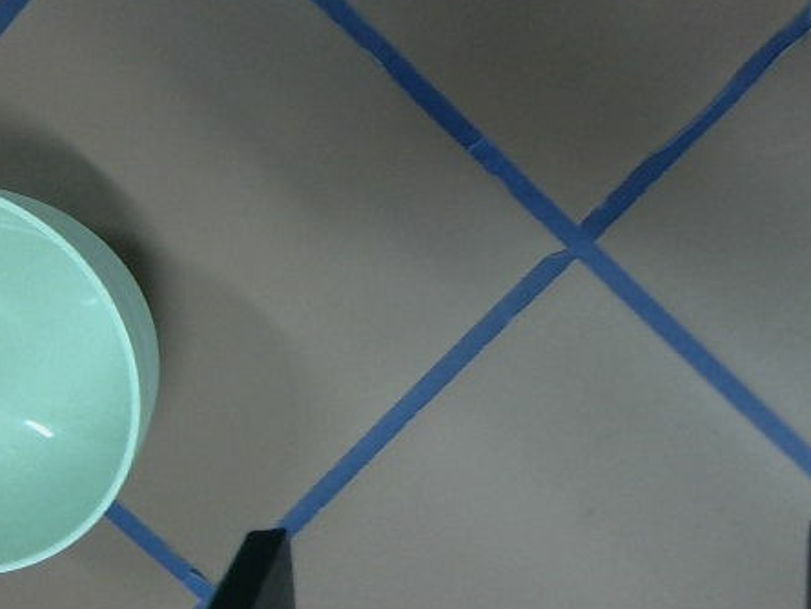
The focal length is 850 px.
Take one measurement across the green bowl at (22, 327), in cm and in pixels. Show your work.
Real size ≈ 13.2 cm
Edges: (24, 197), (24, 566)
Size in the image = 566 - 197 = 369 px
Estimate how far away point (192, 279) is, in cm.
36.1
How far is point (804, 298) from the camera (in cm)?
35.4
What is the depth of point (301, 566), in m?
0.38
